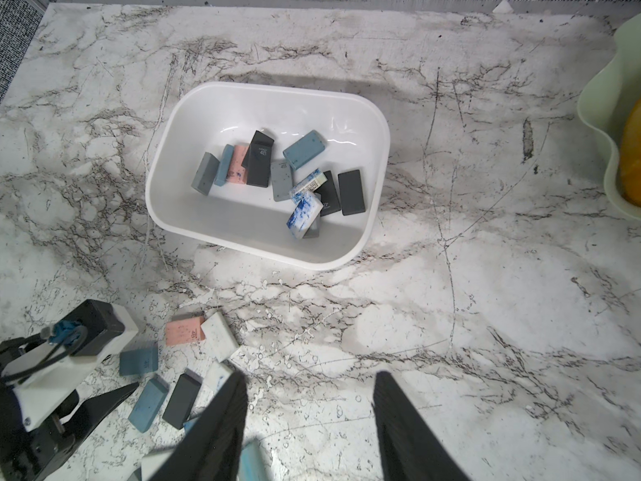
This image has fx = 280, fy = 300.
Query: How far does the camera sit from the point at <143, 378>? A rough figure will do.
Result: Depth: 324 mm.
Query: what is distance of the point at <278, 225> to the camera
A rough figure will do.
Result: 327 mm.
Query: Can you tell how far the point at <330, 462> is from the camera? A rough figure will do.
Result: Maybe 273 mm.
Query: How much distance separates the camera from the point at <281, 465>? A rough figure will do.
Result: Depth: 280 mm.
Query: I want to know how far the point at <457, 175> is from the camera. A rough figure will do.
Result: Depth: 304 mm.
